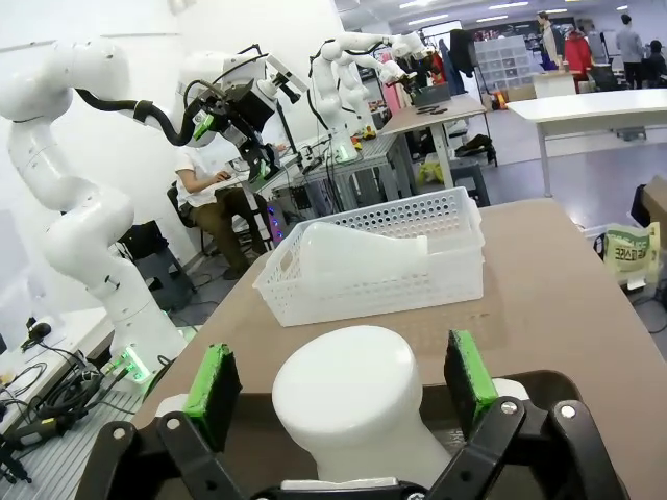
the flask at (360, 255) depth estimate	0.49 m
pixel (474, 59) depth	3.39 m
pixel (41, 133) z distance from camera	0.57 m
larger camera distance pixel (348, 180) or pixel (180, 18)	Pixel (180, 18)
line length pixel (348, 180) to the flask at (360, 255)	1.73 m
